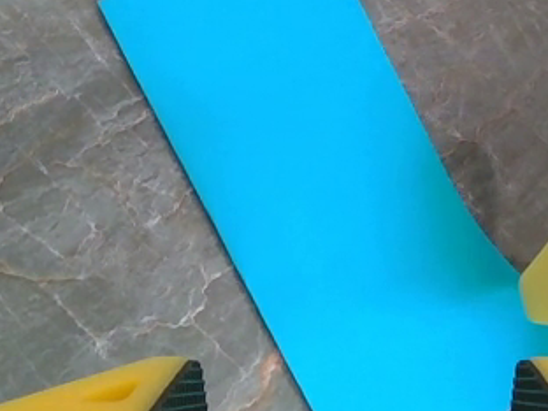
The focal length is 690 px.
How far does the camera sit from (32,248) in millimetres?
209

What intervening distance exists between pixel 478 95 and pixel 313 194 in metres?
0.097

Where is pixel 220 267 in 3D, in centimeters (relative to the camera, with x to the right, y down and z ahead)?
(-1.7, 2.0, 22.7)

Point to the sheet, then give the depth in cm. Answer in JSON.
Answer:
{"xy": [297, 185], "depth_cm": 24.4}

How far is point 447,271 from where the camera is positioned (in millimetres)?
257

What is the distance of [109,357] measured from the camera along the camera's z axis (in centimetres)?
20.8

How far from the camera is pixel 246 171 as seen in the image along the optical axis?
23.9 centimetres

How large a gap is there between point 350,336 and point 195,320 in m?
0.052

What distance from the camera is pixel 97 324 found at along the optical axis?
0.209m

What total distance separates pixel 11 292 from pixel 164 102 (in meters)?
0.075

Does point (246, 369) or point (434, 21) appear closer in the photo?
point (246, 369)

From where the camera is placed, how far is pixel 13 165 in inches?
8.42

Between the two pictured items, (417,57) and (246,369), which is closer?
(246,369)

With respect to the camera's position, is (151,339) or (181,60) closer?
(151,339)

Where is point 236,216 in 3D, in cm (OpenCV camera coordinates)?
(-1.2, 0.3, 23.2)

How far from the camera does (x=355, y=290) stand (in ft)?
0.789

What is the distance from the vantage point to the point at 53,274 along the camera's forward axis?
20.9 centimetres
